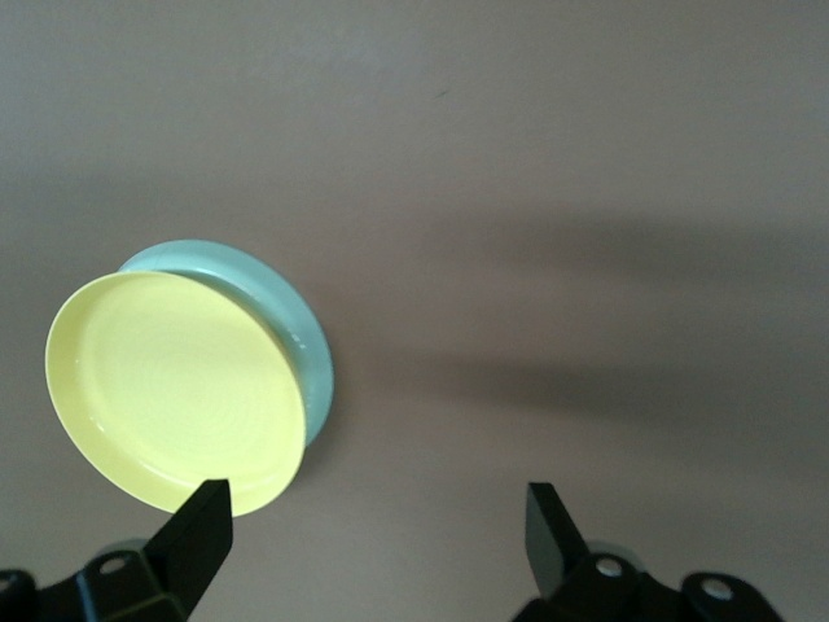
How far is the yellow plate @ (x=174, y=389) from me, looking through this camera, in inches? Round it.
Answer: 14 in
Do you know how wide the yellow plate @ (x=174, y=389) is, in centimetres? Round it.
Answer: 18 cm
